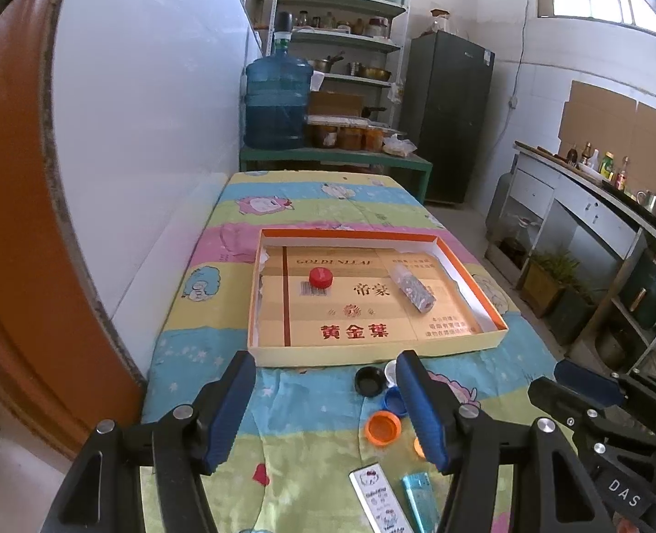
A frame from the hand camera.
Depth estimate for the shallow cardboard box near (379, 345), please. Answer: 257 millimetres.
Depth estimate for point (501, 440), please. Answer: 58 millimetres.
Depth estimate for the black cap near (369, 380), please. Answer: 251 millimetres.
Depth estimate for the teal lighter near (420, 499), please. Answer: 153 millimetres.
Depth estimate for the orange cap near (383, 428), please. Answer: 214 millimetres.
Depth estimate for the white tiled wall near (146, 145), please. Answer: 240 millimetres.
